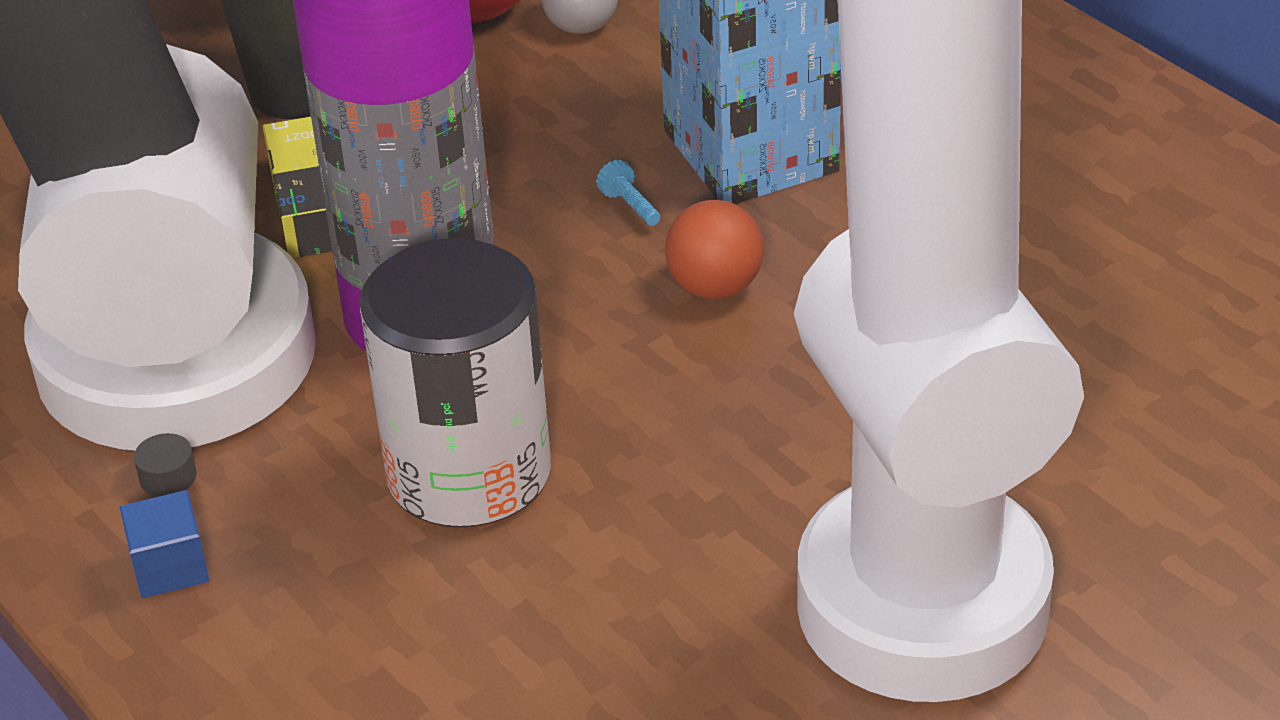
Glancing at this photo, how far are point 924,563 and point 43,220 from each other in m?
0.397

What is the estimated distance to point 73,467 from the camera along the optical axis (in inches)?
44.56

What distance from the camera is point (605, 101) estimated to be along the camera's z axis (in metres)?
1.324

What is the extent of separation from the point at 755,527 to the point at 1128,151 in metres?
0.328

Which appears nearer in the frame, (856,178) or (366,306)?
(856,178)

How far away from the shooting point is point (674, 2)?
1.227m

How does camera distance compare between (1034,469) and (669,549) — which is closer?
(1034,469)

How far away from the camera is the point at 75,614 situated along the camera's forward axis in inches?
41.90

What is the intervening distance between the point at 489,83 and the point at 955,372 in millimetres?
512

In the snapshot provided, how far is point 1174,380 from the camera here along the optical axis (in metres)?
1.145

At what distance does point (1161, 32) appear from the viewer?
1.450m

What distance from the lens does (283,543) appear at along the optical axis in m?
1.091

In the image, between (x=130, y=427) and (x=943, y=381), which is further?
(x=130, y=427)

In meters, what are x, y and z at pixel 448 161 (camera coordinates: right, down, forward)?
(-0.085, -0.088, 1.107)

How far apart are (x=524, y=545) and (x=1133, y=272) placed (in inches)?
13.22

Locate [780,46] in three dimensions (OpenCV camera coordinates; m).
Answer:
(0.068, -0.151, 1.202)

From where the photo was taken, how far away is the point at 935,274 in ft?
2.890

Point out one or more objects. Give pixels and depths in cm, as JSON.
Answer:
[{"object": "cap", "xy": [165, 464], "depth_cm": 110.9}, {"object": "ball", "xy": [714, 249], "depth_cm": 116.8}]
